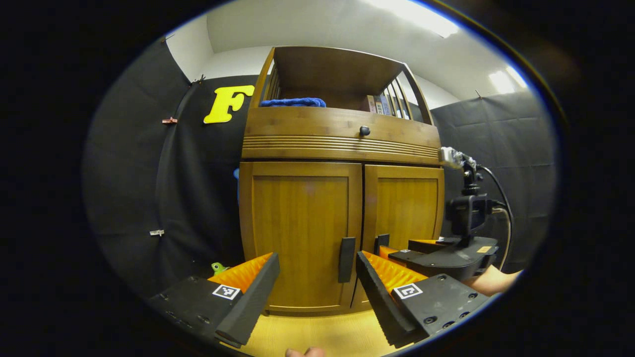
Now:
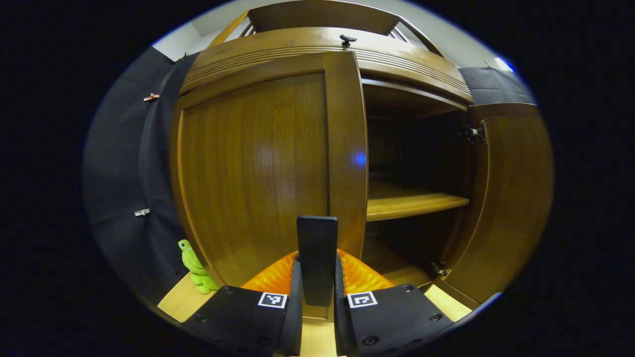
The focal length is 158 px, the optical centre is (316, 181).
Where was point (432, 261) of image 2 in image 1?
hidden
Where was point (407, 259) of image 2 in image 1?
hidden
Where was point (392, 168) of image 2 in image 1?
hidden
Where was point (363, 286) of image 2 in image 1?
on the gripper
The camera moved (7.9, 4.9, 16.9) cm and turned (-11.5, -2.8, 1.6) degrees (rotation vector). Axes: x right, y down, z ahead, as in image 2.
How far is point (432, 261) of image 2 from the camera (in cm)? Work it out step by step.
Match in image 1: hidden, so can't triangulate
Estimated depth ≈ 30.1 cm
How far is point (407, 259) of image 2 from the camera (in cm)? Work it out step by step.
Match in image 1: hidden, so can't triangulate
Estimated depth ≈ 40.9 cm
